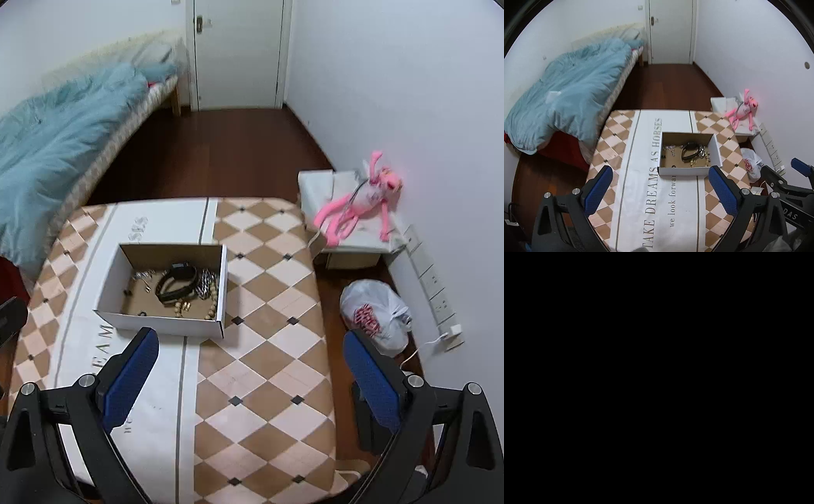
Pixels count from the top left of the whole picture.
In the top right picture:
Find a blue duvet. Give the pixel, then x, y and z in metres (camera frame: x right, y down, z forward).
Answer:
(568, 96), at (-0.392, -0.149, 0.383)

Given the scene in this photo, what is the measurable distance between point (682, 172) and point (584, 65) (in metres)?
1.28

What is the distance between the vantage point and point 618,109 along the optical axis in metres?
1.24

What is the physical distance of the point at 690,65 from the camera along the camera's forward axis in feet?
7.15

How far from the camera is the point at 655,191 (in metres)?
0.32

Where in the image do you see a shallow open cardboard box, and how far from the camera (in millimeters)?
(688, 171), 312 millimeters

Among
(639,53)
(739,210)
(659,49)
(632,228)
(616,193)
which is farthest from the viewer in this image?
(659,49)

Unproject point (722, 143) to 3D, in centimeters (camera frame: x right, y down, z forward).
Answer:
(24.5, 4.5, 41.7)

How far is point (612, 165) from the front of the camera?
1.211ft

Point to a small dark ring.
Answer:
[674, 166]

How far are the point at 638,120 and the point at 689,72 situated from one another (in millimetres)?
1839

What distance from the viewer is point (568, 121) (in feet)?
1.19

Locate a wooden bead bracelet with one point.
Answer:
[706,157]

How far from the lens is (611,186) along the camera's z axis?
321mm

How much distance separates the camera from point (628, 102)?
1.32 m

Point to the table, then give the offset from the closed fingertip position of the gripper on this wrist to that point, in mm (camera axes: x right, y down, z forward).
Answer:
(678, 213), offset (54, 193, 142)

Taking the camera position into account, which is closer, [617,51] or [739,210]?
[739,210]

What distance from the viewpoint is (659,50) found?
194.2 centimetres

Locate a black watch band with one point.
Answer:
(690, 152)

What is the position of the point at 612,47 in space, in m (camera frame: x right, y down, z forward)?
(-0.561, -1.014, 1.093)

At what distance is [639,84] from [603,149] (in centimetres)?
139.2

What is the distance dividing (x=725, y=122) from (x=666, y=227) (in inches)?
19.02

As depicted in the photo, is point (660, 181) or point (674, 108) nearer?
point (660, 181)
